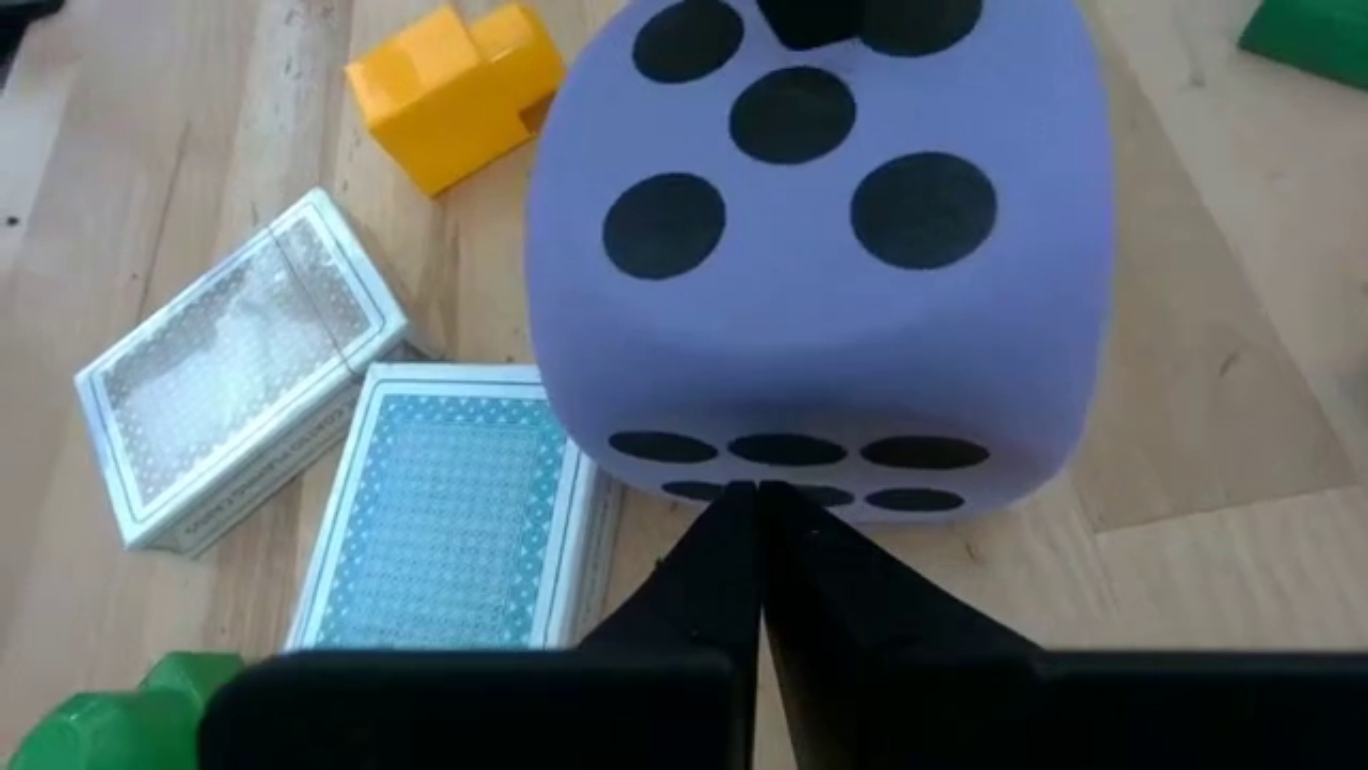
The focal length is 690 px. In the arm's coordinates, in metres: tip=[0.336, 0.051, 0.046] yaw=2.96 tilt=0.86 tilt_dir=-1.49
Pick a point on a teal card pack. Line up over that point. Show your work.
Teal card pack: pixel (458, 565)
Where the gripper would land: (753, 507)
Error right in the picture ≈ -0.068 m
Error up in the picture ≈ 0.000 m
Picture right, in the arm's axes = (cos(yaw), sin(yaw)) = (cos(2.96), sin(2.96)) = (-0.984, 0.181)
Picture up, in the arm's axes = (-sin(yaw), cos(yaw)) = (-0.181, -0.984)
Move = error right × picture right + error up × picture up = -0.068 × (-0.984, 0.181) + 0.000 × (-0.181, -0.984) = (0.067, -0.012) m
New position = tip + move = (0.336, 0.051) + (0.067, -0.012) = (0.403, 0.039) m
Distance to move = √(0.067² + (-0.012)²) = 0.068 m
Lined up already (within 0.02 m)? 0.068 ≥ 0.02, so no
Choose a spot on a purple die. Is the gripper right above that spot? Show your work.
Purple die: pixel (819, 210)
Where the gripper would land: (753, 507)
Error right in the picture ≈ 0.017 m
Error up in the picture ≈ 0.023 m
Picture right, in the arm's axes = (cos(yaw), sin(yaw)) = (cos(2.96), sin(2.96)) = (-0.984, 0.181)
Picture up, in the arm's axes = (-sin(yaw), cos(yaw)) = (-0.181, -0.984)
Move = error right × picture right + error up × picture up = 0.017 × (-0.984, 0.181) + 0.023 × (-0.181, -0.984) = (-0.021, -0.020) m
New position = tip + move = (0.336, 0.051) + (-0.021, -0.020) = (0.315, 0.031) m
Distance to move = √((-0.021)² + (-0.020)²) = 0.029 m
Lined up (within 0.02 m)? 0.029 ≥ 0.02, so no
